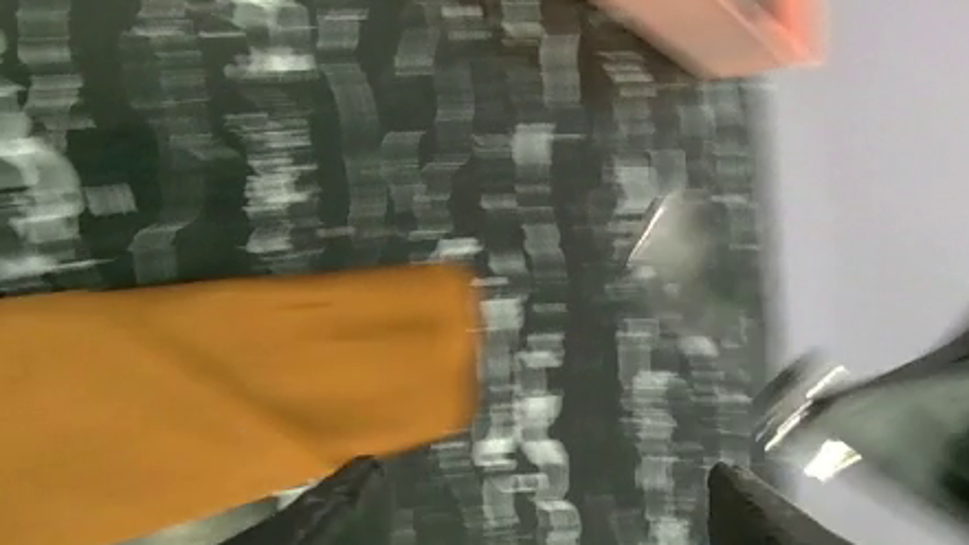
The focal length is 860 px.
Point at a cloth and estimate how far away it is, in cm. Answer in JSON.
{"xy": [42, 429], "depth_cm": 25.8}
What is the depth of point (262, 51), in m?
0.357
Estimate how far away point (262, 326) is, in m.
0.332
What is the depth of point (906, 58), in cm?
79.9
